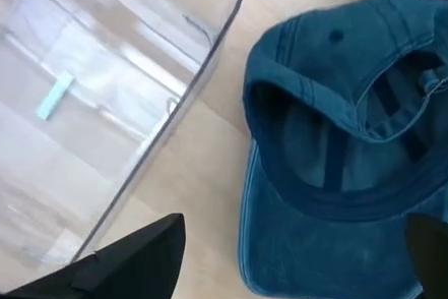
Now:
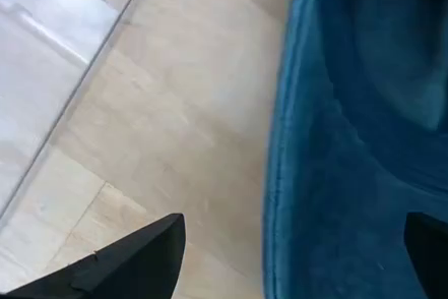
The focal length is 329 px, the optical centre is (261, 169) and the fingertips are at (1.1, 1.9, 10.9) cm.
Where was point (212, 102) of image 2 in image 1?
[212, 172]
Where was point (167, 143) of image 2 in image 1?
[189, 192]
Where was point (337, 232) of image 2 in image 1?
[270, 236]
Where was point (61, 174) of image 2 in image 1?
[135, 209]
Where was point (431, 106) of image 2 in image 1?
[318, 176]
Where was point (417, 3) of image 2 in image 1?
[309, 130]
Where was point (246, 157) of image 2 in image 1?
[228, 199]
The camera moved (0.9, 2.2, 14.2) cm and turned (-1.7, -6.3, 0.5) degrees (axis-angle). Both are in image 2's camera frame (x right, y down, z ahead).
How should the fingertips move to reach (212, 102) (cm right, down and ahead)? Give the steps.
Same point in image 1: (212, 172)
Lens distortion: small
Corrected for the turn = (212, 172) rotated by (1.7, 6.3, -0.5) degrees = (249, 163)
Shift in y = 163 - 102 = 61 px
Pixels from centre = 163 - 169 = -6 px
Depth = (focal length × move down - pixels from centre × move ahead) / shift = (329 × 2.2 - (-6) × 14.2) / 61 = (723.8 - (-85.2)) / 61 = 809 / 61 = 13.3 cm
Right of the camera = (x - centre x) × depth / focal length = (212 - 261) × 13.3 / 329 = -2.0 cm
Down from the camera = (y - centre y) × depth / focal length = (102 - 169) × 13.3 / 329 = -2.7 cm
From the fingertips = (right, down, depth) - fingertips = (-2.0, -2.7, 13.3) - (1.1, 1.9, 10.9) = (-3.1, -4.6, 2.4) cm
Between the fingers? no
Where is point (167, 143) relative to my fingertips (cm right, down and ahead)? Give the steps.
Same point in image 1: (189, 192)
Lens distortion: small
Corrected for the turn = (189, 192) rotated by (1.7, 6.3, -0.5) degrees = (226, 182)
Shift in x = 226 - 167 = 59 px
Pixels from centre = 226 - 261 = -35 px
Depth = (focal length × move right - pixels from centre × move ahead) / shift = (329 × 0.9 - (-35) × 14.2) / 59 = (296.1 - (-497)) / 59 = 793.1 / 59 = 13.4 cm
Right of the camera = (x - centre x) × depth / focal length = (167 - 261) × 13.4 / 329 = -3.8 cm
Down from the camera = (y - centre y) × depth / focal length = (143 - 169) × 13.4 / 329 = -1.1 cm
From the fingertips = (right, down, depth) - fingertips = (-3.8, -1.1, 13.4) - (1.1, 1.9, 10.9) = (-4.9, -3.0, 2.5) cm
Between the fingers? no
